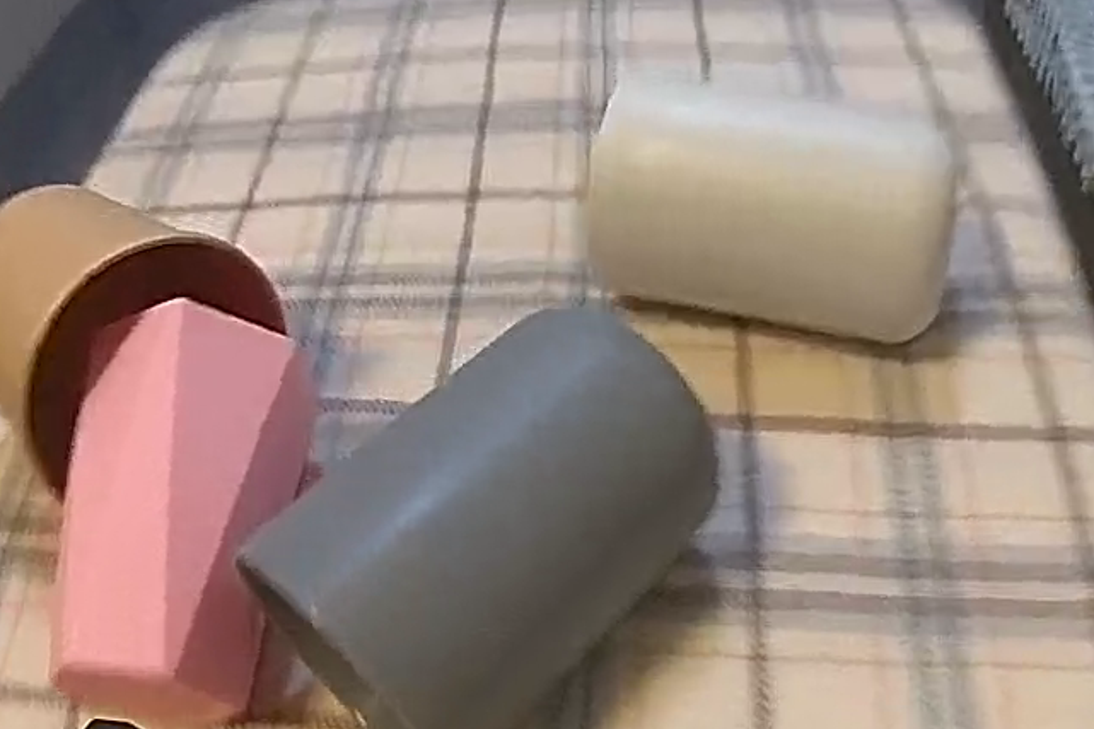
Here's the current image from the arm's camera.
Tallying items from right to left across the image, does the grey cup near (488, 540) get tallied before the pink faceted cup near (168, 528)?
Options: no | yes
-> yes
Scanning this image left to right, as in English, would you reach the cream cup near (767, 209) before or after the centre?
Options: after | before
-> after
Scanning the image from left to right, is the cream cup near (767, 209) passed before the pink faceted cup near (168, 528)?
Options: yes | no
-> no
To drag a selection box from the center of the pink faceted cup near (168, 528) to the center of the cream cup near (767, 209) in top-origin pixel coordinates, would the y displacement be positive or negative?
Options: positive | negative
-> negative
